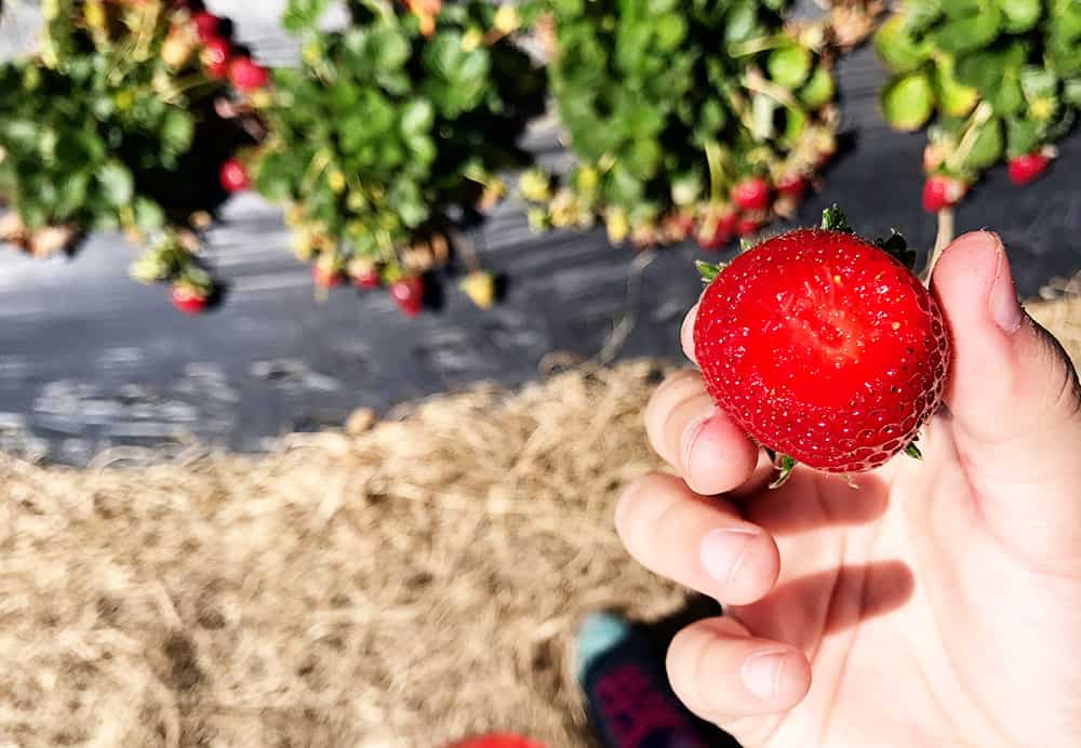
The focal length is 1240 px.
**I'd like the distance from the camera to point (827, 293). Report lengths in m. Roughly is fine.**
Maybe 0.17 m.

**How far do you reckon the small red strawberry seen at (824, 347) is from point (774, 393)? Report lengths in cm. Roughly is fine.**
Approximately 1 cm.

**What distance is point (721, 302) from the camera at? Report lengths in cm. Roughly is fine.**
18 cm from the camera.

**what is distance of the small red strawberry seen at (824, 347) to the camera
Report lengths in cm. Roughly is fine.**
The small red strawberry seen at (824, 347) sits about 17 cm away.

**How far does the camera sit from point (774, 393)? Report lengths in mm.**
It's about 173 mm away.

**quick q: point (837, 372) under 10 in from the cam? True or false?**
True.

